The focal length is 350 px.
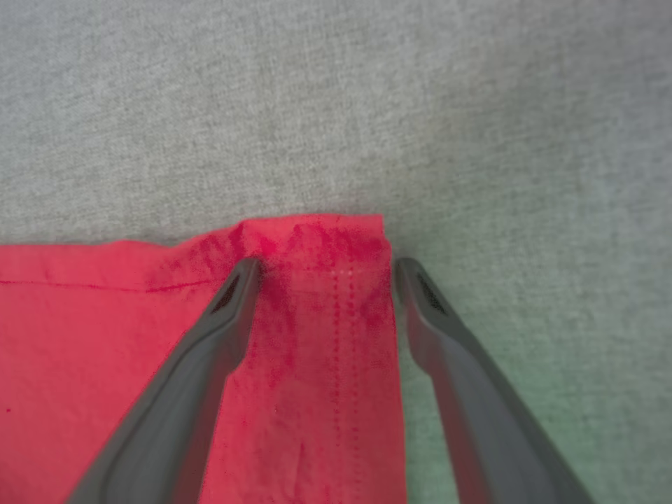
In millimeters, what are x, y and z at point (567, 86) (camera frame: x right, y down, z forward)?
(57, -41, 84)

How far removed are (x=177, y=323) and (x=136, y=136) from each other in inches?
2.52

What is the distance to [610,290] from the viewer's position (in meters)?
0.085

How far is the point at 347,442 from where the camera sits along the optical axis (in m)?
0.102

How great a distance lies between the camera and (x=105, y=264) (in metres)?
0.116

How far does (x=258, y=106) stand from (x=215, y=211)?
3.4 cm

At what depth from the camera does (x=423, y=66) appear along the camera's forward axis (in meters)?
0.091

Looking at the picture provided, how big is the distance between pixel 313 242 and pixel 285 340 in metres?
0.031

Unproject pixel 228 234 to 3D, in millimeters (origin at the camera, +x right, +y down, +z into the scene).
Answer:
(-33, -5, 103)

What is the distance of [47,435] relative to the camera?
0.421ft

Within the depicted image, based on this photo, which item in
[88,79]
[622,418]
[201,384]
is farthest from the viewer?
[88,79]

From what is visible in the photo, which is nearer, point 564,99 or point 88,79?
point 564,99

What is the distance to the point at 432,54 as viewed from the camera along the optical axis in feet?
0.297

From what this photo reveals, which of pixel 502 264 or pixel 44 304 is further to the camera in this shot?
pixel 44 304

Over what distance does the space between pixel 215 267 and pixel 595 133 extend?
109mm

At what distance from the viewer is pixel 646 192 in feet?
0.267

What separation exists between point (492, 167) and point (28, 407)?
189mm

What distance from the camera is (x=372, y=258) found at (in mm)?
95

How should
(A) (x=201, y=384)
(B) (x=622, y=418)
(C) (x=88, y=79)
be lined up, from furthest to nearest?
(C) (x=88, y=79), (B) (x=622, y=418), (A) (x=201, y=384)

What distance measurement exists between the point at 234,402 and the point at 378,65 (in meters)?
0.110

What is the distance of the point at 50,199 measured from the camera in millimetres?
120

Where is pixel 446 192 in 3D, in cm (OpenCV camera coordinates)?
(2.9, -1.6, 9.1)

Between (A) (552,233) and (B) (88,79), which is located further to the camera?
(B) (88,79)
